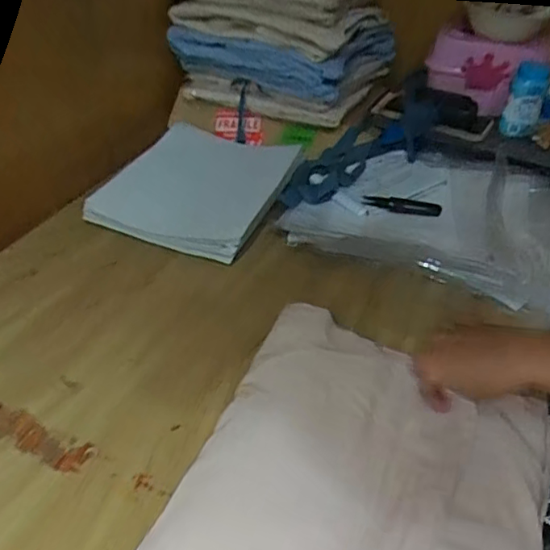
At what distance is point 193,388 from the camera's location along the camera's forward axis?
0.500m

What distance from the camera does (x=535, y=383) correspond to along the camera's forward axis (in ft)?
1.281

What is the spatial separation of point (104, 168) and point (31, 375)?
0.418m

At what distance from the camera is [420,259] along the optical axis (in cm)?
62.3

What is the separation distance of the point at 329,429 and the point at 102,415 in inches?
7.62

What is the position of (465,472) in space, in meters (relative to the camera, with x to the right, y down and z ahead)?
(0.154, 0.160, 0.448)

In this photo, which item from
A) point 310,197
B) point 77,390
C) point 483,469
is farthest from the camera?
point 310,197

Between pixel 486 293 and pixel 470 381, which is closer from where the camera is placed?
pixel 470 381

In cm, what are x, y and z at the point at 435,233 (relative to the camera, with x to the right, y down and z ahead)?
(19.1, -5.0, 66.3)

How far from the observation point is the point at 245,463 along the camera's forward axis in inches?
15.85

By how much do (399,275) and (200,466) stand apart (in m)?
0.318

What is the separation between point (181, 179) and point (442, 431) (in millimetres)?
539

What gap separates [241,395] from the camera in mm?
461

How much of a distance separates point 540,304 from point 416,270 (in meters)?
0.136

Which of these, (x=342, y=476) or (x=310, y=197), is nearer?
(x=342, y=476)

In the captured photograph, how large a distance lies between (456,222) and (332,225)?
0.156 m

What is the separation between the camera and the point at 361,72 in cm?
87.7

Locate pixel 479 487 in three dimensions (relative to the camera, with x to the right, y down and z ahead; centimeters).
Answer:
(16.2, 16.9, 44.1)

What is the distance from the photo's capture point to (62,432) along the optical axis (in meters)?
0.466

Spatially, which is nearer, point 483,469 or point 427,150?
point 483,469

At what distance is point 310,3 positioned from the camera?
75.4cm

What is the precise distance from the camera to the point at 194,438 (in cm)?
47.1

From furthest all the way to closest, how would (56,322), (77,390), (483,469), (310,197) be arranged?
(310,197)
(56,322)
(77,390)
(483,469)
